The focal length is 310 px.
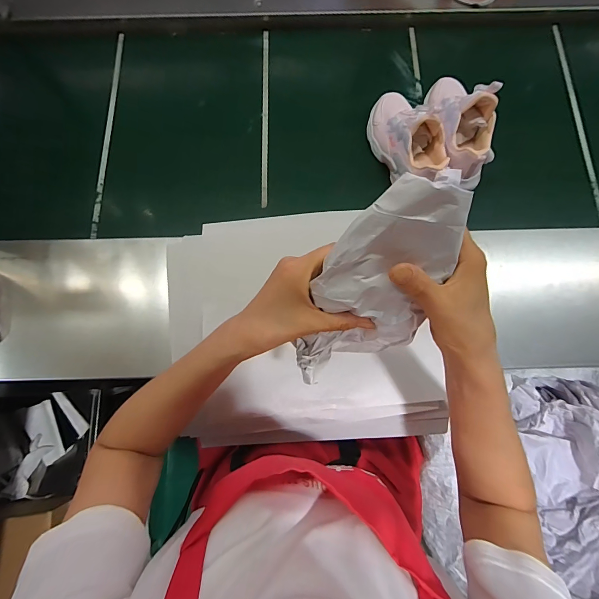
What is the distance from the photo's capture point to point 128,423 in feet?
1.096

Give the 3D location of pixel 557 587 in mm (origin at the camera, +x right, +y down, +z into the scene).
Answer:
(199, 223, 243)

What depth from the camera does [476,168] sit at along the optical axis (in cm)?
53.0

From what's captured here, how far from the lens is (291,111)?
0.634m

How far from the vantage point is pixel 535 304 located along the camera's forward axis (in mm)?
524

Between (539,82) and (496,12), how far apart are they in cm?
19.4

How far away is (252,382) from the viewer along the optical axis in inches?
16.58

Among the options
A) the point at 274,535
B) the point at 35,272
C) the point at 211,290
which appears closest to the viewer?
the point at 274,535

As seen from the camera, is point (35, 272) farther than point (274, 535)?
Yes

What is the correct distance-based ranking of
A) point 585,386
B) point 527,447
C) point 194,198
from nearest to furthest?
point 527,447, point 585,386, point 194,198

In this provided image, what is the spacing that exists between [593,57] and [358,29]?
55.6 centimetres

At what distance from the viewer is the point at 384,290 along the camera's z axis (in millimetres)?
240

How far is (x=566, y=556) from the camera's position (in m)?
0.552

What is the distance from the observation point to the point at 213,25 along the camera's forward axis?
27.65 inches

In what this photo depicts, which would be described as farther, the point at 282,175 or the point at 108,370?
the point at 108,370

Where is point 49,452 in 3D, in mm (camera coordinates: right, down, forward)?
(-645, 396, 814)

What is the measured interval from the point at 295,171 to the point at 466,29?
562mm

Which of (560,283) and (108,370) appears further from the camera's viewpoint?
(108,370)

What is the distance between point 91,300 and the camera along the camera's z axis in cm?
84.7

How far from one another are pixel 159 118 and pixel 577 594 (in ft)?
4.444

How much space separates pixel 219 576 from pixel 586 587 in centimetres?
69.2

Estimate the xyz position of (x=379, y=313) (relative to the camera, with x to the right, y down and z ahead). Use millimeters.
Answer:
(64, 12, 253)

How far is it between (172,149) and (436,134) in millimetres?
758
